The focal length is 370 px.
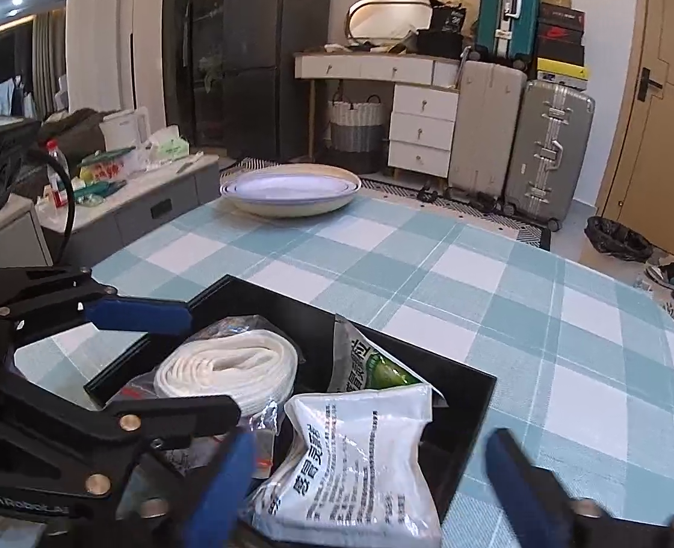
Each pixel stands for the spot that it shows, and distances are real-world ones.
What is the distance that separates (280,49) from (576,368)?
229.4 centimetres

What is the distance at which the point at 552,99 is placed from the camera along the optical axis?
1.350 metres

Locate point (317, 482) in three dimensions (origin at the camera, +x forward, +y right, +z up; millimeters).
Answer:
(120, -8, -76)

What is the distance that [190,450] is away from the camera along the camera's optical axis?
0.447 feet

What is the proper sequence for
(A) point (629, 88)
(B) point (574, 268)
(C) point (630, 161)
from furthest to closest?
(C) point (630, 161) → (A) point (629, 88) → (B) point (574, 268)

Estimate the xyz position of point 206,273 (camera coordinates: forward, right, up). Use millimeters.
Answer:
(379, -140, 5)

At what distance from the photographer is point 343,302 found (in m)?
0.335

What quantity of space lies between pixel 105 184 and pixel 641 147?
2553mm

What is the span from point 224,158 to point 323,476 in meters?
2.706

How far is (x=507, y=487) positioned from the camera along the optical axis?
8.0cm

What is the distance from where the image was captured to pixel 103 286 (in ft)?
0.546

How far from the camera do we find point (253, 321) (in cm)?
21.2

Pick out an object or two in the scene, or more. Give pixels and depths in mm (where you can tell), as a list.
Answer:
- surface stand suitcases (522,133): 1526 mm
- shallow white bowl (289,194)
- white packet (358,471): 123 mm
- white dresser (413,109): 1783 mm

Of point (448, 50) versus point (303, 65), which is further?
point (303, 65)

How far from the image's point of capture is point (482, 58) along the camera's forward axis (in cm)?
150.7

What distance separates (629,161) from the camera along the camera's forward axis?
1.598 m

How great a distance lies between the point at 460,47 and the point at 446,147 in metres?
0.574

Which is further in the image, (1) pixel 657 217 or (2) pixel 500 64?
(1) pixel 657 217
